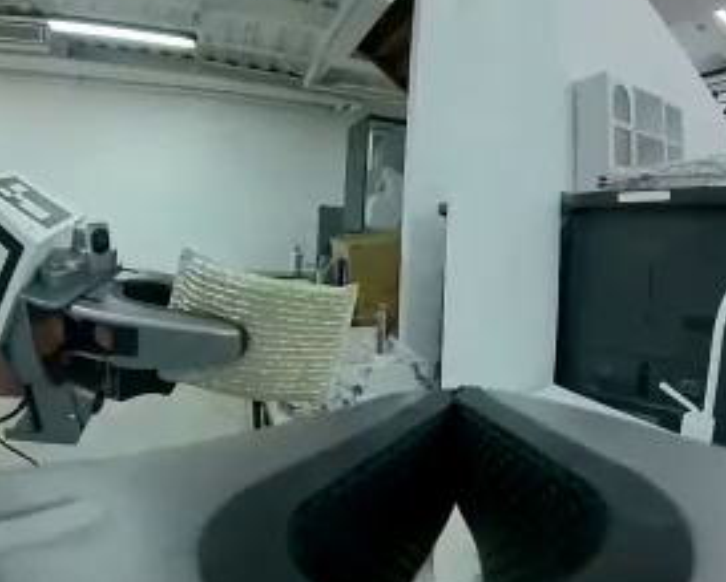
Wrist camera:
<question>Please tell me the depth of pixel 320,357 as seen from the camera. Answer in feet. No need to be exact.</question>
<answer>1 ft</answer>
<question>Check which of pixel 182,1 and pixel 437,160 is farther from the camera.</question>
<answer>Pixel 182,1</answer>
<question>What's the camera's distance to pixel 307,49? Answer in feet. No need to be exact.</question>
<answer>10 ft</answer>
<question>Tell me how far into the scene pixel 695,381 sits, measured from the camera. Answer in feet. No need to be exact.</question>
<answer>2 ft</answer>
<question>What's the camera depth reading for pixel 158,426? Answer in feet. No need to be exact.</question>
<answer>7 ft</answer>
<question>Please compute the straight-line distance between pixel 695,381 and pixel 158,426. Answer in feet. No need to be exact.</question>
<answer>8 ft</answer>
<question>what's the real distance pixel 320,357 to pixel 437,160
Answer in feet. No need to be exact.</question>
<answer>5 ft</answer>
